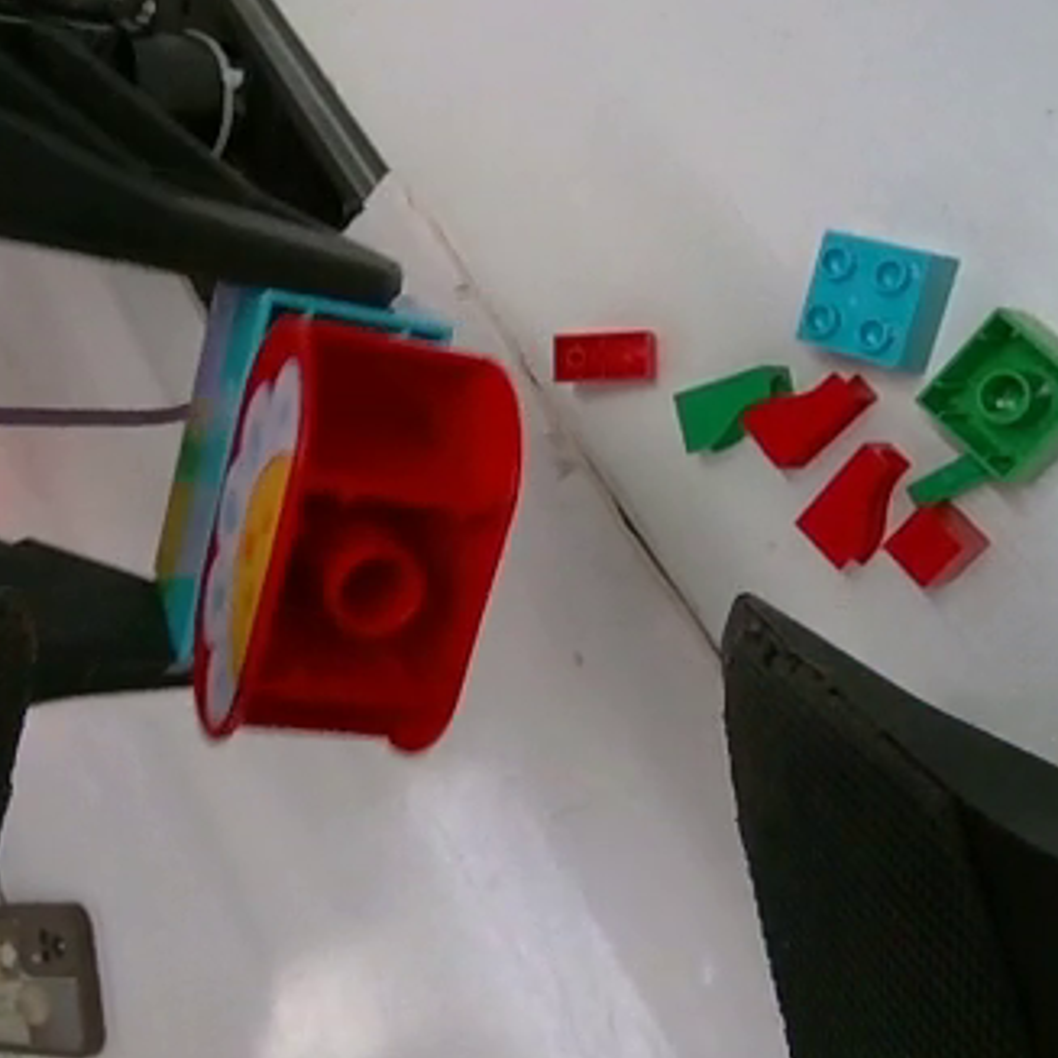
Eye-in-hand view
Q1. Which way should the light blue lego at 875,296 slide to reach the farther side edge of the photo, left or right?
a: left b: right
A1. a

Q2. One statement says the green brick at 1014,399 is right of the image centre; another says it is left. Which should be accepted, the second or the first?
a: the second b: the first
A2. b

